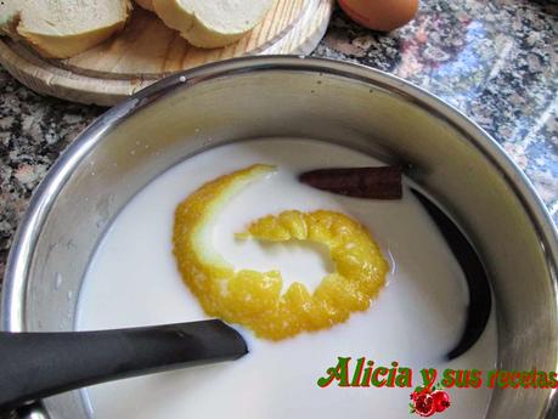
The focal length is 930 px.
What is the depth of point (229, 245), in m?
0.398
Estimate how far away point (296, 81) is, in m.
0.403
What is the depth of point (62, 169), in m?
0.358
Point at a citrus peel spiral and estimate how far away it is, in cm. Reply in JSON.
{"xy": [265, 288], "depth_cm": 37.8}
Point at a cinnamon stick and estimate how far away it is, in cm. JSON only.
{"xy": [358, 181], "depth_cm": 41.8}
